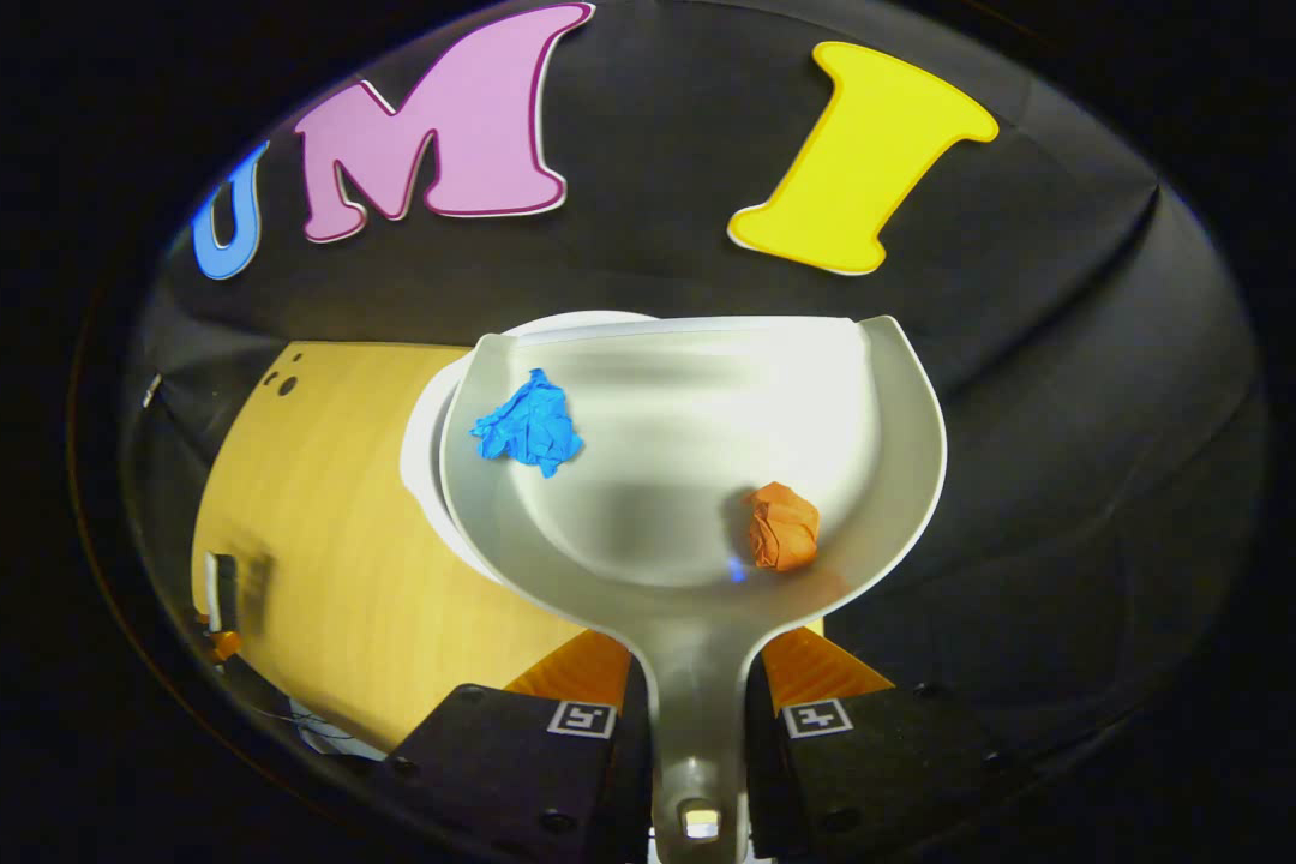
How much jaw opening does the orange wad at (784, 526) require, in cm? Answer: Approximately 2.9 centimetres.
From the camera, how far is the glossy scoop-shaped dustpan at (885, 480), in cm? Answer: Estimated at 14.9 centimetres.
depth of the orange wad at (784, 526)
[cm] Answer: About 14.4 centimetres from the camera.
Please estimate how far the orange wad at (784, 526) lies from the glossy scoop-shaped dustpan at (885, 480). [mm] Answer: ~50 millimetres
